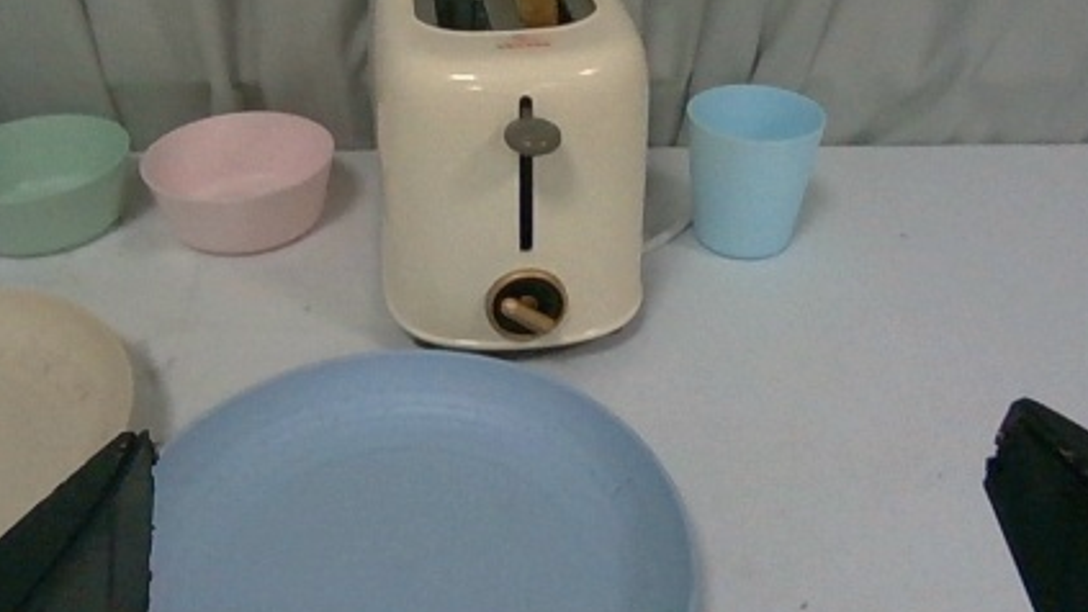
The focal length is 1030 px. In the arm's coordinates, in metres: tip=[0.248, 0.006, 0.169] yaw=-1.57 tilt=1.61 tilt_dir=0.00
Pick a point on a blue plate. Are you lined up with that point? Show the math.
Blue plate: pixel (410, 585)
Where the gripper would land, going straight down: below the image
Offset right in the image ≈ -0.030 m
Offset up in the image ≈ 0.204 m
Image right, in the arm's axes = (cos(yaw), sin(yaw)) = (cos(-1.57), sin(-1.57)) = (0.001, -1.000)
Image up, in the arm's axes = (-sin(yaw), cos(yaw)) = (1.000, 0.001)
Move = offset right * image right + offset up * image up = -0.030 * (0.001, -1.000) + 0.204 * (1.000, 0.001) = (0.204, 0.030) m
New position = tip + move = (0.248, 0.006) + (0.204, 0.030) = (0.452, 0.036) m
Length of the move = sqrt(0.204^2 + 0.030^2) = 0.206 m
Lined up (within 0.02 m)? 0.206 >= 0.02, so no
